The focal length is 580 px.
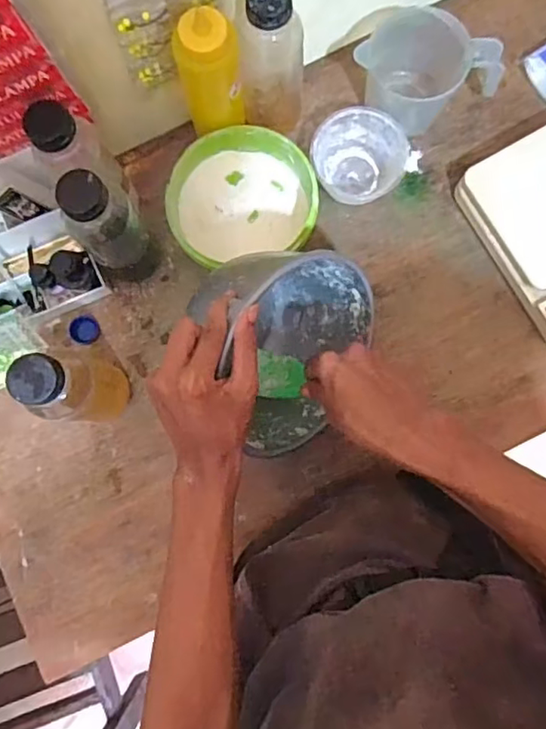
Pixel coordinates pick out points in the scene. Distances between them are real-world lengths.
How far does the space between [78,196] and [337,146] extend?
1.043 ft

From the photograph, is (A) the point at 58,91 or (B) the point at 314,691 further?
(A) the point at 58,91

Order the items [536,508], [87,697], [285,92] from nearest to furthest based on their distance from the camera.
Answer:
[536,508], [285,92], [87,697]

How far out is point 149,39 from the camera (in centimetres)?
50.7

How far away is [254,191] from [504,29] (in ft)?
1.15

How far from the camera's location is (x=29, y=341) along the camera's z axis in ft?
1.94

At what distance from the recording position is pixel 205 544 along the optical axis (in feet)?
1.42

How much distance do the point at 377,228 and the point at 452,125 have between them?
149 millimetres

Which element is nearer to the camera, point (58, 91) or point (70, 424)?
point (58, 91)

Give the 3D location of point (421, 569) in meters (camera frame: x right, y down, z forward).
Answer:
(0.108, 0.148, 0.430)

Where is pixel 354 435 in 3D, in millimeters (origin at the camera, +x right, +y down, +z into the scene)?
(64, 55, 460)

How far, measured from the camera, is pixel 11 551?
2.039 feet

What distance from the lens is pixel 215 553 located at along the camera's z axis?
43.1cm

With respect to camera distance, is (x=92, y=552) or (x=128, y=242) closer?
(x=128, y=242)

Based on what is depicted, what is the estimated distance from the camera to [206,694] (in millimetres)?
392

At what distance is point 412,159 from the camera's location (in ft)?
2.14

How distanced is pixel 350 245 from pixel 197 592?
1.320ft

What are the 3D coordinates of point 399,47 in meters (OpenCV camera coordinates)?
(0.133, -0.334, 0.597)

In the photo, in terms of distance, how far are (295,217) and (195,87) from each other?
0.17 m

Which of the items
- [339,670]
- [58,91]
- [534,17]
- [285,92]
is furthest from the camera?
[534,17]

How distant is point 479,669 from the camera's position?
12.62 inches

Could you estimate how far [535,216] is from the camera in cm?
60.3

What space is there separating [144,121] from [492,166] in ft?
1.28
